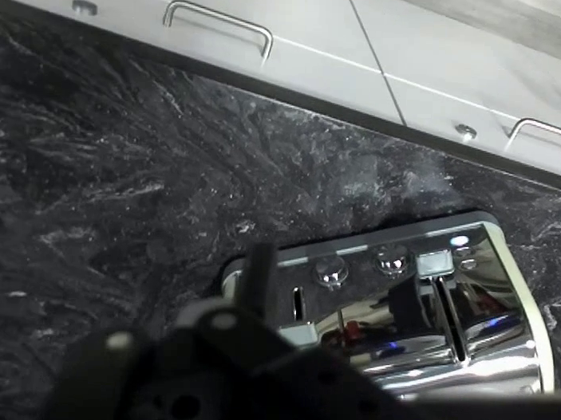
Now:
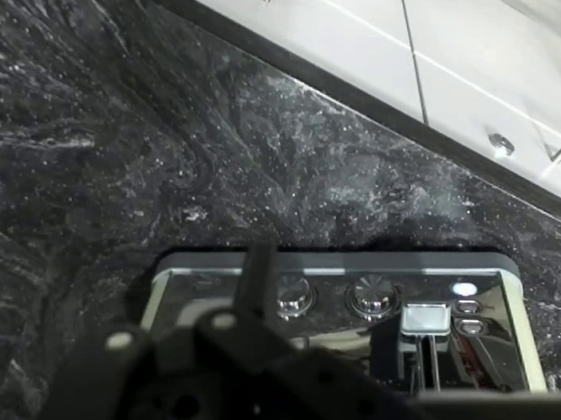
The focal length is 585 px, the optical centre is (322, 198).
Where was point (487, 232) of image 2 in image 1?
[468, 196]
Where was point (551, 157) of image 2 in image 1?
[507, 134]
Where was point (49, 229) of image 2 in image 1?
[134, 261]
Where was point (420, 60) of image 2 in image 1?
[391, 80]
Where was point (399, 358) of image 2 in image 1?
[419, 300]
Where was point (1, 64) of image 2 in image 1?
[91, 140]
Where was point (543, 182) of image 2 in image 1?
[506, 154]
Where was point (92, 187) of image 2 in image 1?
[165, 221]
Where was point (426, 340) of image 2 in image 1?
[438, 281]
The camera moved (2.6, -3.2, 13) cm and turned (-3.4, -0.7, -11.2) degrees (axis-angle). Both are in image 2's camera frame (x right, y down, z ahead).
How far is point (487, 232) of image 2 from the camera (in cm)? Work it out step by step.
Same point in image 1: (468, 196)
Lens distortion: small
Corrected for the turn = (468, 196) rotated by (3.4, 0.7, 11.2) degrees = (477, 191)
Disparity in y = 191 − 232 = -41 px
Pixels from centre = 191 − 198 = -7 px
Depth = (focal length × move down − pixels from centre × move ahead) ÷ disparity = (585 × (-3.2) − (-7) × 13) ÷ (-41) = (-1872 − (-91)) ÷ (-41) = -1781 ÷ (-41) = 43.4 cm
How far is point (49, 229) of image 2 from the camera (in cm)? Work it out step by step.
Same point in image 1: (134, 261)
Lens distortion: small
Corrected for the turn = (134, 261) rotated by (3.4, 0.7, 11.2) degrees = (137, 189)
Disparity in x = 137 − 49 = 88 px
Pixels from centre = 137 − 322 = -185 px
Depth = (focal length × move right − pixels from centre × move ahead) ÷ disparity = (585 × 2.6 − (-185) × 13) ÷ 88 = (1521 − (-2405)) ÷ 88 = 3926 ÷ 88 = 44.6 cm
